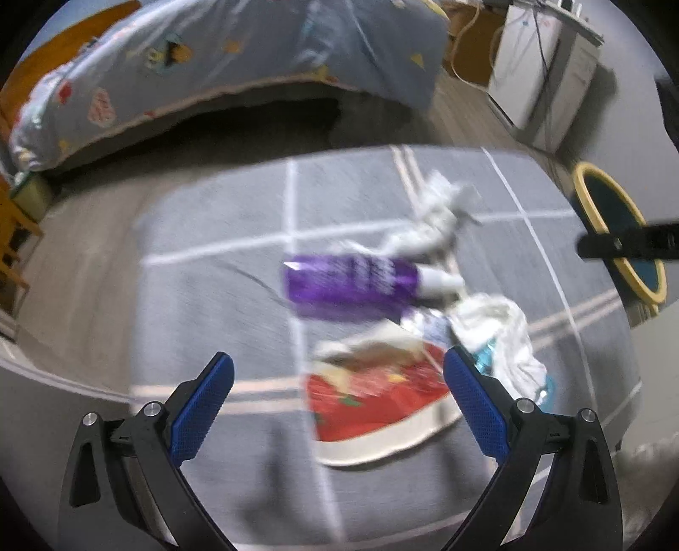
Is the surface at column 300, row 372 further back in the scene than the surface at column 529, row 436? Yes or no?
yes
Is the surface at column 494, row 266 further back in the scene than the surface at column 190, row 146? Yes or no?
no
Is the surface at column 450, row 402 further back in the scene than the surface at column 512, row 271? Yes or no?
no
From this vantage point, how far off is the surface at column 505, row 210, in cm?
about 23.1 centimeters
